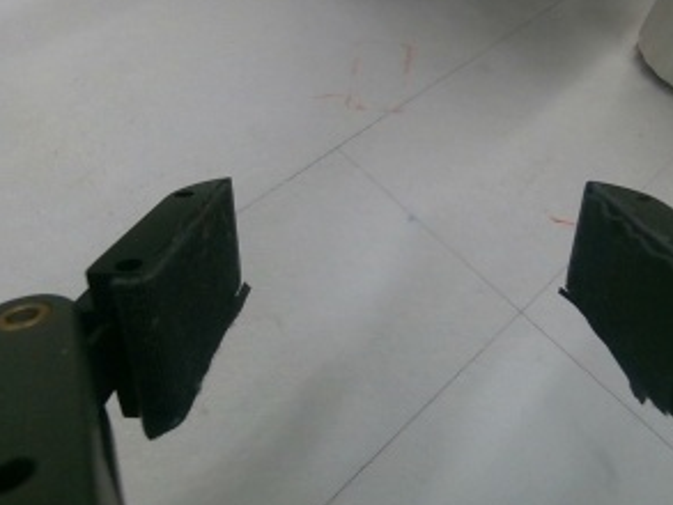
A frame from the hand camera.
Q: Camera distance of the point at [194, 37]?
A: 22.8cm
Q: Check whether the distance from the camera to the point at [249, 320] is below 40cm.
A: Yep
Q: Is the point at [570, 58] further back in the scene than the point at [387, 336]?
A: Yep
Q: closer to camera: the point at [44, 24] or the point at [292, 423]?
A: The point at [292, 423]
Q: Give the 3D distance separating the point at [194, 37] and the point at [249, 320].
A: 14.1cm
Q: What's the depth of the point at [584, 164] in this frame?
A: 19.0cm
